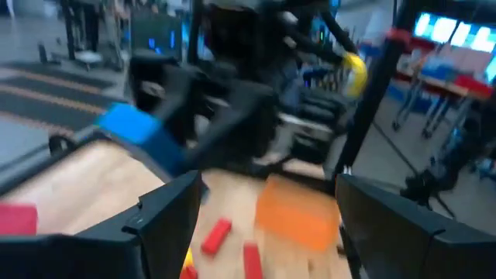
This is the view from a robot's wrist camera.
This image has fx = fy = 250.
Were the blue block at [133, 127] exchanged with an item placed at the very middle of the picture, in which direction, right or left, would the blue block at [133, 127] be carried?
Right
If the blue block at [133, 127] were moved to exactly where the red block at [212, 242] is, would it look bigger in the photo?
No
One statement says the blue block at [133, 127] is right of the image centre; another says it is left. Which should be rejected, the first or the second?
The first
